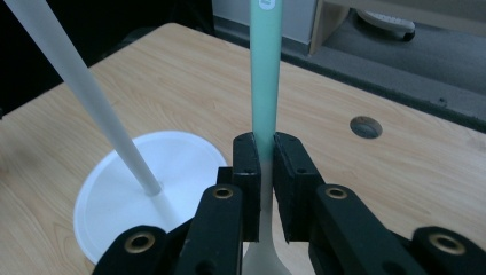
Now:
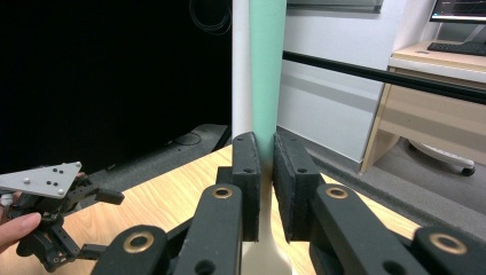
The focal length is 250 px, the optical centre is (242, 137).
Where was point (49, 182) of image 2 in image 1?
out of view
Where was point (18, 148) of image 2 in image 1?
out of view
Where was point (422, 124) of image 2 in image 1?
out of view
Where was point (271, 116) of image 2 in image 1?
moved
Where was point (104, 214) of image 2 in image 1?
[2, 130]
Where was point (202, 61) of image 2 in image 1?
out of view
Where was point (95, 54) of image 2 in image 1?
out of view
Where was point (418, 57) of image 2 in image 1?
out of view
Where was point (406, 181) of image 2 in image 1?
[352, 56]
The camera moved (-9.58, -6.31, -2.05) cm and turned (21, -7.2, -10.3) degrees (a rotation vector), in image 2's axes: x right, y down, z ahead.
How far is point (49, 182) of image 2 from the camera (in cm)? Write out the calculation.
Match in image 1: out of view, so can't triangulate
Depth by eye ≈ 30.4 cm
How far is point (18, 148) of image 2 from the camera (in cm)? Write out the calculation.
Match in image 1: out of view, so can't triangulate
Depth by eye ≈ 115.5 cm
